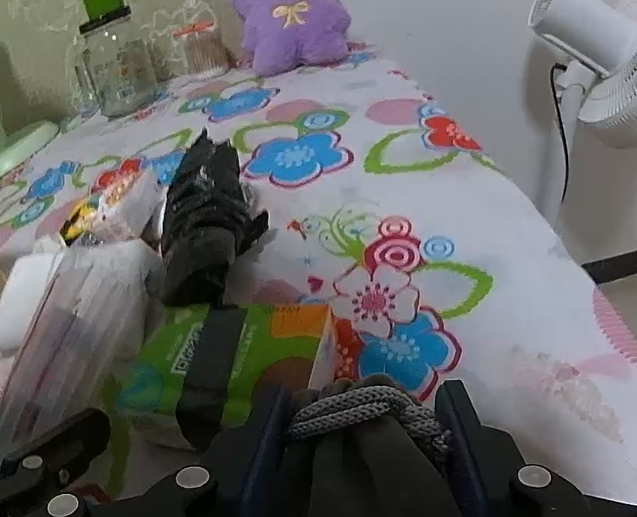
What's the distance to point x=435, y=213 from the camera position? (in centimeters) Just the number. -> 22.6
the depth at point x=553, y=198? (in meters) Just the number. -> 0.704
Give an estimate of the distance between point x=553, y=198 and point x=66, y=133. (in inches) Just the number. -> 31.5
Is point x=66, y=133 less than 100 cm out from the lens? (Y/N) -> Y.
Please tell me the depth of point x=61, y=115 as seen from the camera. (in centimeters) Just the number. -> 63.0
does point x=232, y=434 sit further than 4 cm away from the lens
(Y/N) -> Y.
